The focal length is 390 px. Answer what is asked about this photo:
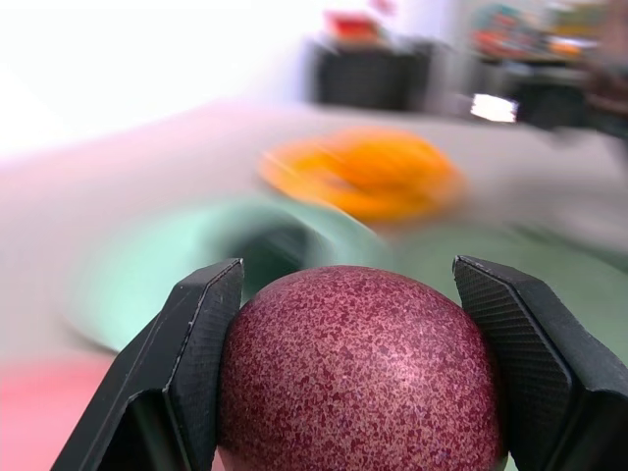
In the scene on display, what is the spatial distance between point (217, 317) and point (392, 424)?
39 millimetres

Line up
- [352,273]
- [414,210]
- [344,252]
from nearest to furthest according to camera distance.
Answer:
[352,273] → [344,252] → [414,210]

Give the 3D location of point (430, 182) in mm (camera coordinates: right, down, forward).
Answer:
(113, -55, 379)

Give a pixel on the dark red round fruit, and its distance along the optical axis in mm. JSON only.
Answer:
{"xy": [358, 377], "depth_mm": 65}

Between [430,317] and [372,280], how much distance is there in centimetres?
1.4

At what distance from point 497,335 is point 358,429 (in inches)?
1.39

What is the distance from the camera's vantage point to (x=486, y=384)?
7.1 centimetres

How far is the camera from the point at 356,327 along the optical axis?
0.07 metres

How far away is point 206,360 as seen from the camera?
0.231 ft

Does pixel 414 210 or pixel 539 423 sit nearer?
pixel 539 423

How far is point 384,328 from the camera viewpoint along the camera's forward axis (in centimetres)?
7.1

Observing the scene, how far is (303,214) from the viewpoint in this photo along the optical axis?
1.088 ft

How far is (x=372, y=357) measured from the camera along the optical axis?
0.07 metres

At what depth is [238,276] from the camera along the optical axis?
97 mm

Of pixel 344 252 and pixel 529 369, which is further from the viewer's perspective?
pixel 344 252

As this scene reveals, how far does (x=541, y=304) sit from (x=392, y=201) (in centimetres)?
29.1

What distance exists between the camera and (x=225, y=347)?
3.12 inches

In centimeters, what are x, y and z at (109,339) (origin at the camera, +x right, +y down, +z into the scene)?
(-11.1, 5.4, 20.7)
